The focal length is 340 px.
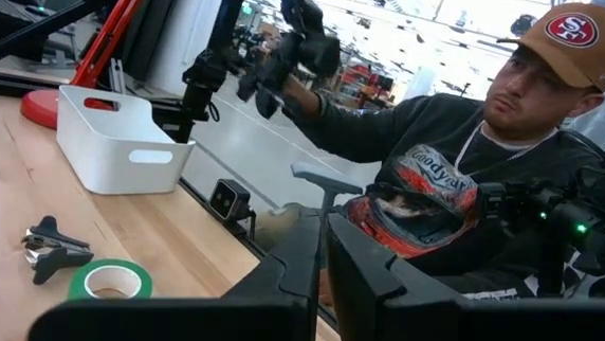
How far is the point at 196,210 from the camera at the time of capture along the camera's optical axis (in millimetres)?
465

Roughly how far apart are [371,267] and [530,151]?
1.717ft

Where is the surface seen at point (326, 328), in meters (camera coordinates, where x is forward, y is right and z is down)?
(0.370, 0.025, 0.171)

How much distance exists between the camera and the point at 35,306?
246 mm

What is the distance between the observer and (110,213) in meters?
0.38

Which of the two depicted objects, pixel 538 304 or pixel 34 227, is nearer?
pixel 538 304

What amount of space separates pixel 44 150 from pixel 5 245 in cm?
21.5

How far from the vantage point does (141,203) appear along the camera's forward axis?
0.42 meters

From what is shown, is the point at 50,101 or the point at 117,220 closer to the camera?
the point at 117,220

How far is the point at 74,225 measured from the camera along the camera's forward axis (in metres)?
0.34

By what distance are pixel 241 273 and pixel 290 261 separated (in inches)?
13.38

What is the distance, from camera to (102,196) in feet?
1.33

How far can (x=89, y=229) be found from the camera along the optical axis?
0.34 metres

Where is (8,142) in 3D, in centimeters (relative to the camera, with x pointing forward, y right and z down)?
(42.7, -38.1, -3.6)

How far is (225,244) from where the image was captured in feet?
1.40

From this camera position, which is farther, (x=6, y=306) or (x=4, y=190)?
(x=4, y=190)

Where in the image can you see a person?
(458, 185)

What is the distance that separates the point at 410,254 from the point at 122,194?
417 mm
